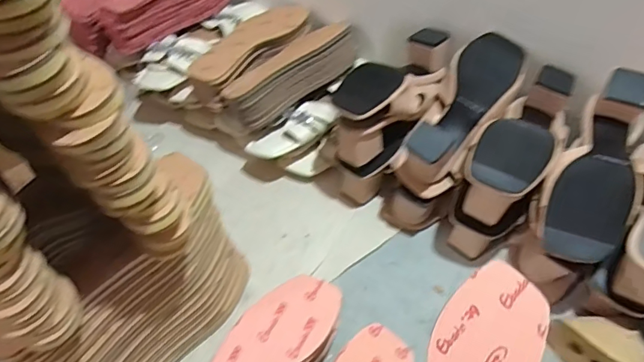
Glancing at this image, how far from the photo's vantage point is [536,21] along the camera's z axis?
31.58 inches

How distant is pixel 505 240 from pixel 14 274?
573 millimetres

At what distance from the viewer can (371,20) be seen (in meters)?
0.82

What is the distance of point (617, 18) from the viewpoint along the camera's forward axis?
0.77 meters

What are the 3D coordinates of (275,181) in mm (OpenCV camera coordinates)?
(-72, 1, 742)

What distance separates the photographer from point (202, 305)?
552 millimetres

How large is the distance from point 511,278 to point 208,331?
0.36 meters

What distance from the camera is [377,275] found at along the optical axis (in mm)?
636

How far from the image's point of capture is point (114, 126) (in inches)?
12.40

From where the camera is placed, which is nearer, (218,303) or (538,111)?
(218,303)

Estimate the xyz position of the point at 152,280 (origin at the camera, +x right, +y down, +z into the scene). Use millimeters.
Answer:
(-168, 99, 474)

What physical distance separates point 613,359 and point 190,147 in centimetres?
65.0

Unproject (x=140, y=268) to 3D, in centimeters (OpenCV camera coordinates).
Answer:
(-17.4, 8.4, 45.8)

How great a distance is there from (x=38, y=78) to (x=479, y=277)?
358 millimetres

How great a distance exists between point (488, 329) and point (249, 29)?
24.15 inches

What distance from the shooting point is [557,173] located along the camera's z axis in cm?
54.8

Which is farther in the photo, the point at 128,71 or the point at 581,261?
the point at 128,71

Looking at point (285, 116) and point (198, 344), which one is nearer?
point (198, 344)

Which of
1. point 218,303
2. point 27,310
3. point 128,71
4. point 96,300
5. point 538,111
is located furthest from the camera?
point 128,71

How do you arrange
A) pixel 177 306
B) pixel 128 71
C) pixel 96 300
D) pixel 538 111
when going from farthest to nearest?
pixel 128 71
pixel 538 111
pixel 177 306
pixel 96 300

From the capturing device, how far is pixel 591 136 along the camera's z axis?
58.5cm

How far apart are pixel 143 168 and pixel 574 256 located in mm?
458

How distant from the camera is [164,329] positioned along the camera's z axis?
1.705 feet
